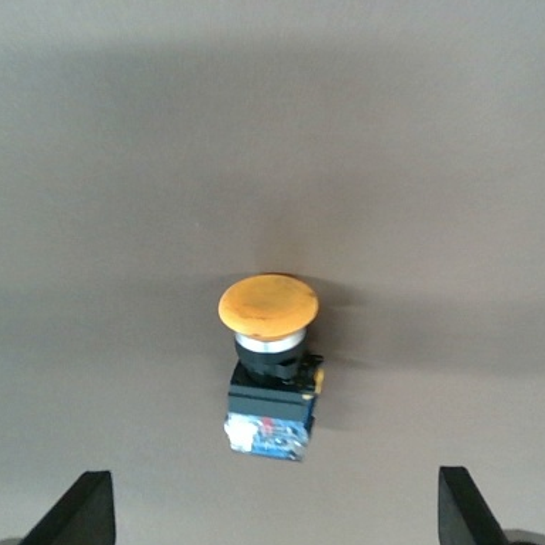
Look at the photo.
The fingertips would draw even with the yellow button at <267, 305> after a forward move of 2.1 in.
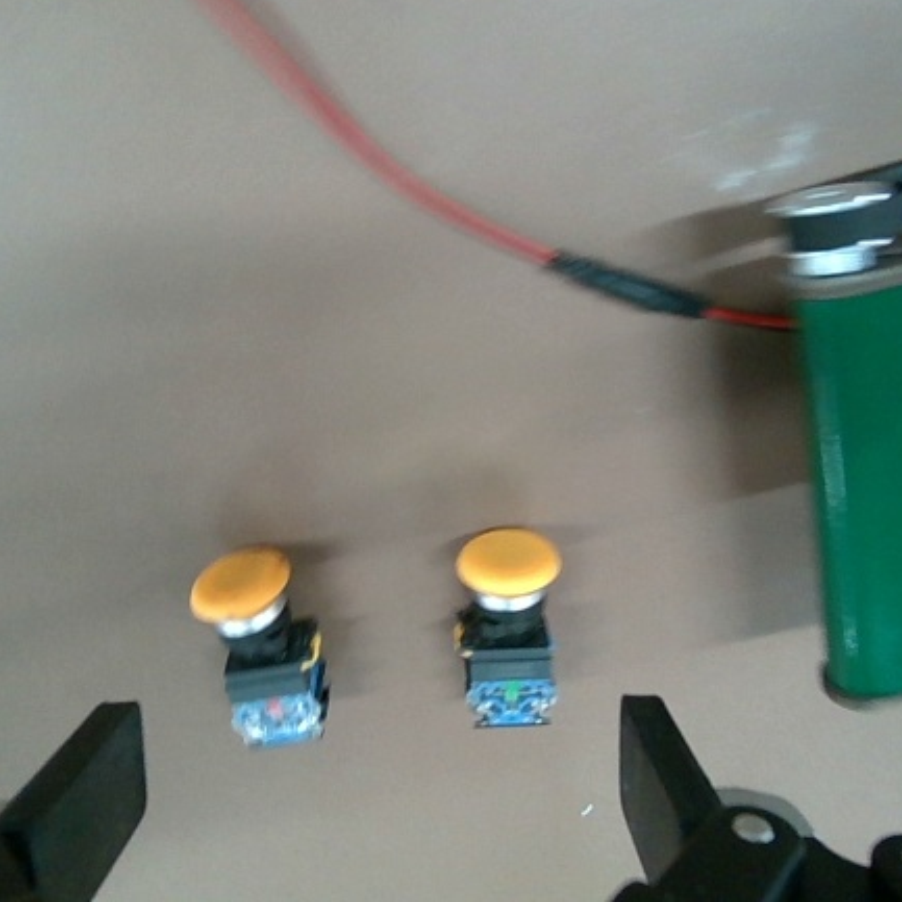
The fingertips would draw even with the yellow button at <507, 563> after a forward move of 5.7 in.
